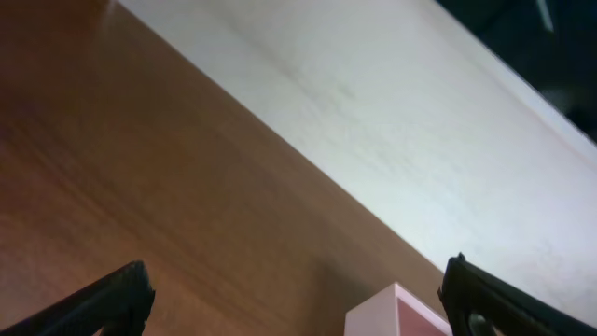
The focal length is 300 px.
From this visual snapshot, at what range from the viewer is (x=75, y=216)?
0.285 metres

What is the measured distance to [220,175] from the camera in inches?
17.88

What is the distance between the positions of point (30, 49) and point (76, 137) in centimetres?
16.0

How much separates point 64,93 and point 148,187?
6.42 inches

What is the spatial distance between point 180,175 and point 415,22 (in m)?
0.477

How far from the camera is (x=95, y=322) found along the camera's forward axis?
0.070 m

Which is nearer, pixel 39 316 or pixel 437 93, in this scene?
pixel 39 316

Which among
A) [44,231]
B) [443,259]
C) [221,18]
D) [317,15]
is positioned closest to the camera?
[44,231]

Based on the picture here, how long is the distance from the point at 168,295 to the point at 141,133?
22.8 cm

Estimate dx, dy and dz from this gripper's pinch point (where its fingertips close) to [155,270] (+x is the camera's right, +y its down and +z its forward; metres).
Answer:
(-0.141, 0.067, 0.202)

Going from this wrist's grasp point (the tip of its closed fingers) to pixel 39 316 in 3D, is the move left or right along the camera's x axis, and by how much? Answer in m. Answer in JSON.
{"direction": "left", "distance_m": 0.053}

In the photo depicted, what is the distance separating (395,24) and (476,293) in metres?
0.571

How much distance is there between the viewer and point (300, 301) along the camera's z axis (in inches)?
15.20

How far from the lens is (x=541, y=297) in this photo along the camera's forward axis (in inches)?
26.46

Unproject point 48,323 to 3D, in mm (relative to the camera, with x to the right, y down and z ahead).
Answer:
(-50, 31, 60)

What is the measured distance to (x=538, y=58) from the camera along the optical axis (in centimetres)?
52.9

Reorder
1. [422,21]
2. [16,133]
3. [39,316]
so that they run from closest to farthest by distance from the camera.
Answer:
[39,316], [16,133], [422,21]

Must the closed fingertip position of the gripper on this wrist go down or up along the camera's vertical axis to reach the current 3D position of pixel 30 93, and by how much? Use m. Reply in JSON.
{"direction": "up", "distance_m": 0.119}

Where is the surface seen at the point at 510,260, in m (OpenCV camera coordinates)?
(0.465, 0.203, 0.660)

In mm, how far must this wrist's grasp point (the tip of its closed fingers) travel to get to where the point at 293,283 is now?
325

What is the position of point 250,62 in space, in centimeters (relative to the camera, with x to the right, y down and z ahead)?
(-10.4, -22.6, 64.2)

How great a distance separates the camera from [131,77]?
48.1cm

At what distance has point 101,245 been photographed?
11.12 inches

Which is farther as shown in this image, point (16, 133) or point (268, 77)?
point (268, 77)

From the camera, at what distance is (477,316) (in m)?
0.079

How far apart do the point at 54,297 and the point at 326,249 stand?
0.347m

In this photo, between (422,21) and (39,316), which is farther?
(422,21)
